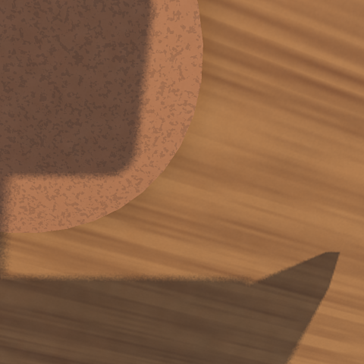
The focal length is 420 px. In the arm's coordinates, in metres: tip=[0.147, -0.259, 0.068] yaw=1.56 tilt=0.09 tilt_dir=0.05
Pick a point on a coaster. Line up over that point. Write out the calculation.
Coaster: pixel (22, 104)
Spot straight below the gripper: (169, 245)
Offset right in the picture: about -0.034 m
Offset up in the picture: about 0.045 m
Picture right, in the arm's axes = (cos(yaw), sin(yaw)) = (cos(1.56), sin(1.56)) = (0.011, 1.000)
Picture up, in the arm's axes = (-sin(yaw), cos(yaw)) = (-1.000, 0.011)
Move = offset right * picture right + offset up * picture up = -0.034 * (0.011, 1.000) + 0.045 * (-1.000, 0.011) = (-0.045, -0.034) m
Goal = tip + move = (0.147, -0.259) + (-0.045, -0.034) = (0.102, -0.293) m
Distance to move = sqrt((-0.045)^2 + (-0.034)^2) = 0.056 m
Lined up before the move (within 0.02 m)? 0.056 >= 0.02, so no
